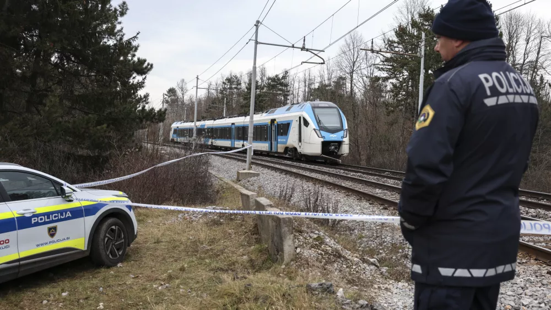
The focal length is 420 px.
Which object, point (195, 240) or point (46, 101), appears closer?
point (195, 240)

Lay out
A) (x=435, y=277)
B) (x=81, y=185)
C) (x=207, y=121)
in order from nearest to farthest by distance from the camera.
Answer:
(x=435, y=277) < (x=81, y=185) < (x=207, y=121)

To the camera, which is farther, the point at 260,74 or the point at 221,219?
the point at 260,74

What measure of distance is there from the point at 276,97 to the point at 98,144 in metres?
50.6

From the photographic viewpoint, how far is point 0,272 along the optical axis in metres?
4.31

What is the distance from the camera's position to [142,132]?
50.3 ft

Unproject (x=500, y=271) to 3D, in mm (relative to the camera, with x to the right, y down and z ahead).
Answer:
(1046, 540, 1938)

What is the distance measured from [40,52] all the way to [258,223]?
9.42m

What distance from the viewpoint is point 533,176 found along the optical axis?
20328 mm

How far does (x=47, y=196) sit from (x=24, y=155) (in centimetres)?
799

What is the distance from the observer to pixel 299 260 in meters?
5.21

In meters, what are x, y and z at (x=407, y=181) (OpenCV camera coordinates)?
(0.61, 0.12, 1.93)

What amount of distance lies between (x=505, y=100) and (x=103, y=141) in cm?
1257

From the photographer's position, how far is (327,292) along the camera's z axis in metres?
4.05

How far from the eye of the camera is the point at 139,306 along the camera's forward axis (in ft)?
14.3

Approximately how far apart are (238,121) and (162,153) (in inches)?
645

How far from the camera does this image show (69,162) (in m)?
13.3

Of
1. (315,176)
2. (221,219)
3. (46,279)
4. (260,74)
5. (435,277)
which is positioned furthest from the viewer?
(260,74)

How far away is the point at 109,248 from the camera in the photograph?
5594 millimetres

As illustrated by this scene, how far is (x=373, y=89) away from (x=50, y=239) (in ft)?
86.7

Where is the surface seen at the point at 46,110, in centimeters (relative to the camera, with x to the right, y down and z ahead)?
(-607, -117, 1102)

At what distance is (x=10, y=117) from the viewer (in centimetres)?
1201

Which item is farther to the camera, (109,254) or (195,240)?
(195,240)
